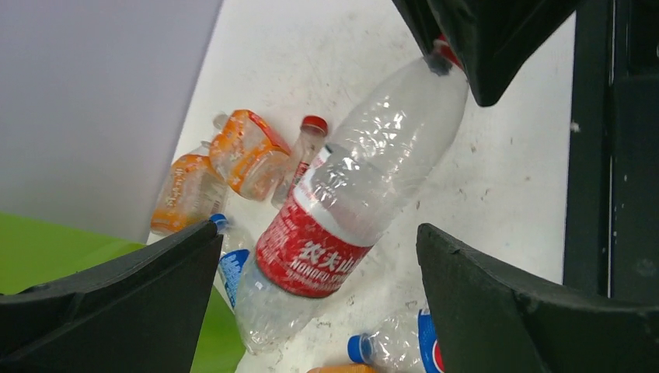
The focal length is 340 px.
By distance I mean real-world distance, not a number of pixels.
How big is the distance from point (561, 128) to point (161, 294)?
0.426 m

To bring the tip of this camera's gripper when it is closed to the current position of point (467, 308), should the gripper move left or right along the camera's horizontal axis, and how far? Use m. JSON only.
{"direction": "right", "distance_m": 0.044}

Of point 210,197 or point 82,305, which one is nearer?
point 82,305

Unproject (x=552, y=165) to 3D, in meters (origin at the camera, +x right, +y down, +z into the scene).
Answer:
(0.247, -0.027, 0.366)

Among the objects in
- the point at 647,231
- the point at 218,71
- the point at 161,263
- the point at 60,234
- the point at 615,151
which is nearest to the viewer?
the point at 161,263

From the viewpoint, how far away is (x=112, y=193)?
0.634 metres

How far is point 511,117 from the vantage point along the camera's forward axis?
40.1cm

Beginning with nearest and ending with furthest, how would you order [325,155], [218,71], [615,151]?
[325,155] → [615,151] → [218,71]

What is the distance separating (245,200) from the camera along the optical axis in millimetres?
581

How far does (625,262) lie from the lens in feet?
1.028

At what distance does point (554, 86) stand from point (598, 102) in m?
0.048

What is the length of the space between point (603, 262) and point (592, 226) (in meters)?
0.035

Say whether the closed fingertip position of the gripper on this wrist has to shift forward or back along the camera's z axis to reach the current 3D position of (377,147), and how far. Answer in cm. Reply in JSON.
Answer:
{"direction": "forward", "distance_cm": 3.6}

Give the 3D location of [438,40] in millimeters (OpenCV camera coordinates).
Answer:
(62, -84, 185)

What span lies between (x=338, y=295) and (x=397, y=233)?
11.4 centimetres

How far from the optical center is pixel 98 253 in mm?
434

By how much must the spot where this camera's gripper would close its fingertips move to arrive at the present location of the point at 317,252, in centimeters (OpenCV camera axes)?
(-0.1, 1.8, 4.0)

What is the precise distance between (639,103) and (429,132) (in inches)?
12.60

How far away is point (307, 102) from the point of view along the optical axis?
22.58 inches

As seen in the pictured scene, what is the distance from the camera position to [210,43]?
0.781 m

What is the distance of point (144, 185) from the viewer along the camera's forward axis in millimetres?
686

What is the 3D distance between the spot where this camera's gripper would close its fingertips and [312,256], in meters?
0.045

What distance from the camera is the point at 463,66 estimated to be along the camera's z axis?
16.8 centimetres

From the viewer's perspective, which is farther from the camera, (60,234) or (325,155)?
(60,234)

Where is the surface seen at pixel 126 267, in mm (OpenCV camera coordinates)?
(-55, 21, 91)

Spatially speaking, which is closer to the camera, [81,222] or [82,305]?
[82,305]

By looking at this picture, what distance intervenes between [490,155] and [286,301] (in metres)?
0.319
